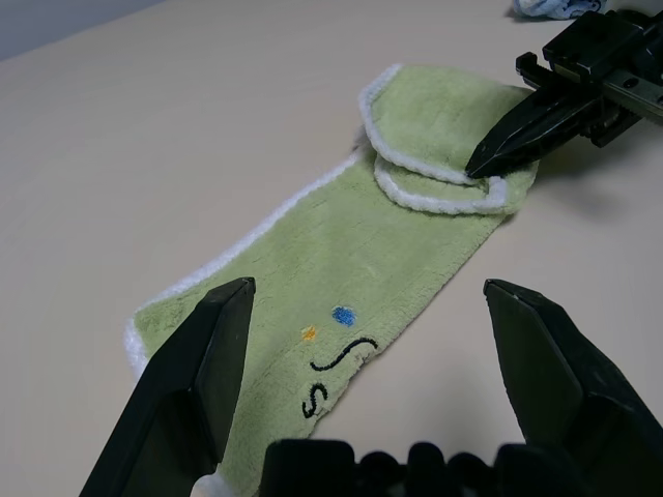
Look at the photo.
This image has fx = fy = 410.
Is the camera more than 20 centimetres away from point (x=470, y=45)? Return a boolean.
True
